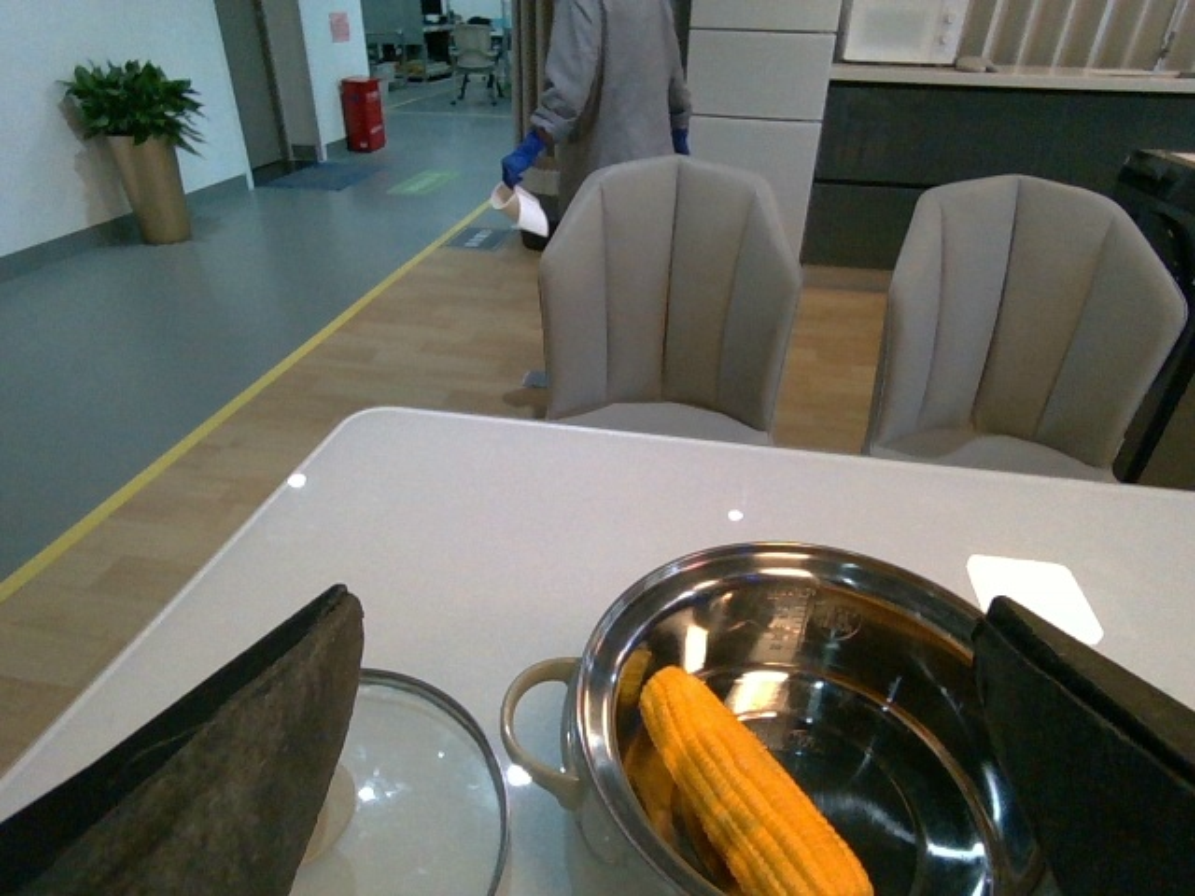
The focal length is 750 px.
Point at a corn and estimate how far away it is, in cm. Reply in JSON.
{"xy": [745, 792], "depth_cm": 33.4}
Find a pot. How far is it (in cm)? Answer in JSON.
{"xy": [617, 643], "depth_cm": 38.9}
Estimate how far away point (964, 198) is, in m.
1.25
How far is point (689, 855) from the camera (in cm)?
34.4
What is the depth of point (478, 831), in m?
0.43
